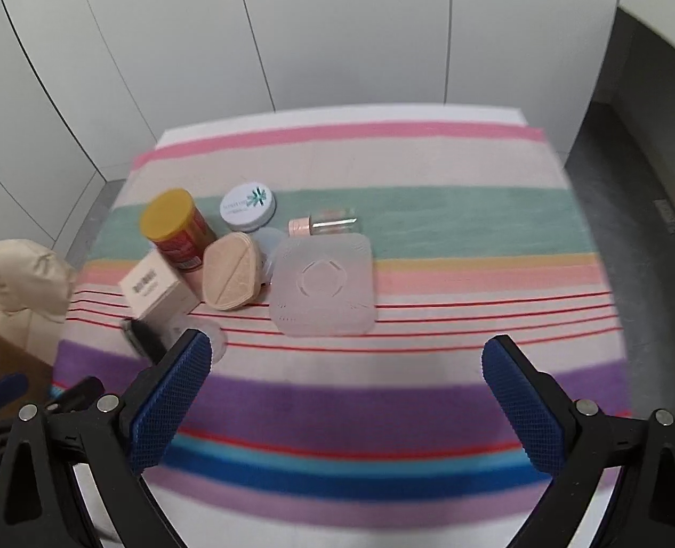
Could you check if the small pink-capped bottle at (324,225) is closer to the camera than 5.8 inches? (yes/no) No.
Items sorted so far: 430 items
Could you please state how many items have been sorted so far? A total of 430 items have been sorted so far.
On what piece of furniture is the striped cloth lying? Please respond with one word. Table
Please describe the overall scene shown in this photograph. A table covered with a cloth of colourful stripes stands in front of pale panels, with several small containers and other objects grouped towards its left side. The two blue-padded fingers of a gripper reach in from the lower left and lower right.
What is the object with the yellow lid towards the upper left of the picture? It is a reddish cylindrical container with a yellow lid.
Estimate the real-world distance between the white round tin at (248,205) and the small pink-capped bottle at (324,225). The distance of the white round tin at (248,205) from the small pink-capped bottle at (324,225) is about 3.1 inches.
